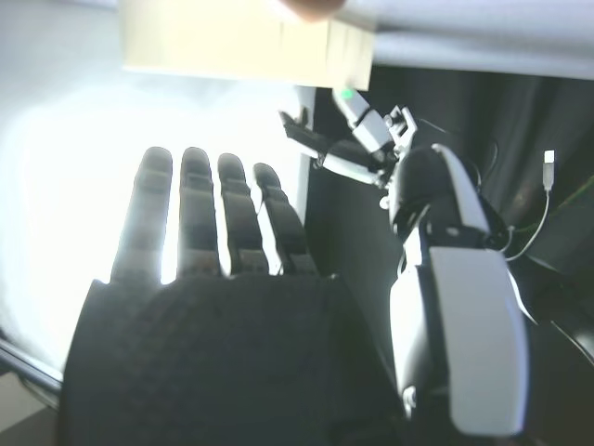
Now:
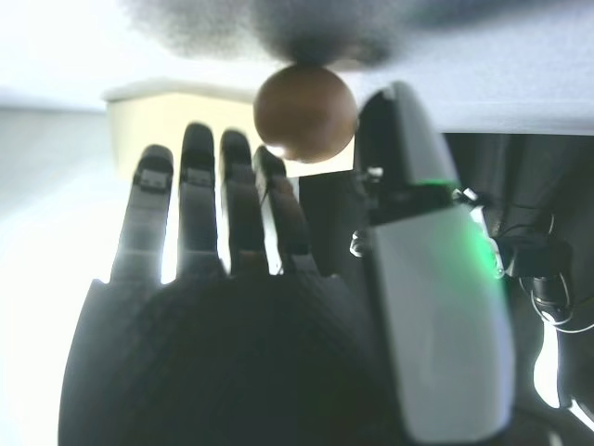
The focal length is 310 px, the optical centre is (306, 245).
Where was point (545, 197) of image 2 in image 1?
[568, 150]
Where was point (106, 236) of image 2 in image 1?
[116, 143]
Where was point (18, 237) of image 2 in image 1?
[31, 131]
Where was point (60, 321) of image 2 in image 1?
[72, 222]
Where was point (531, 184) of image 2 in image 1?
[556, 135]
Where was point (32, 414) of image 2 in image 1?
[46, 306]
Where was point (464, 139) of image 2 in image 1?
[493, 81]
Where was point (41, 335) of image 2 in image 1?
[54, 233]
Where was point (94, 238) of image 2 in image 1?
[104, 143]
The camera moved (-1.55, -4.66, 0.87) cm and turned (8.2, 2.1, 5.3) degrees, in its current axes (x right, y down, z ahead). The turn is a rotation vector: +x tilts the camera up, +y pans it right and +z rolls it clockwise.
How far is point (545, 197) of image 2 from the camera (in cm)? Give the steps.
Match in image 1: (568, 150)
Lens distortion: too large to triangulate
Depth by eye ≈ 64.1 cm
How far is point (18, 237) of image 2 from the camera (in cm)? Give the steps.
Match in image 1: (31, 131)
Lens distortion: too large to triangulate
Depth by eye ≈ 37.1 cm
